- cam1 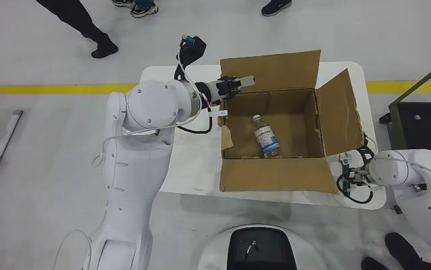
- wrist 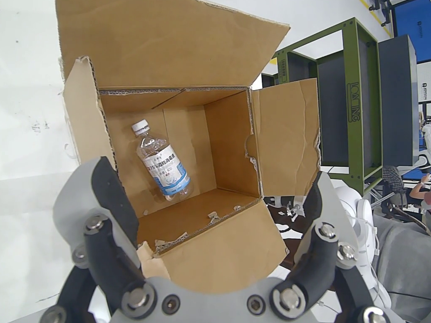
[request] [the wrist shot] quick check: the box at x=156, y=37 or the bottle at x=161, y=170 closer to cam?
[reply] the box
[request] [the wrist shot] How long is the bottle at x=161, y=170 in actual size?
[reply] about 14.2 cm
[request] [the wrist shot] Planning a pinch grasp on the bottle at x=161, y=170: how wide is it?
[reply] about 5.6 cm
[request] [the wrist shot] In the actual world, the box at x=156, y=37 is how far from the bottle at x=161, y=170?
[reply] about 19.8 cm
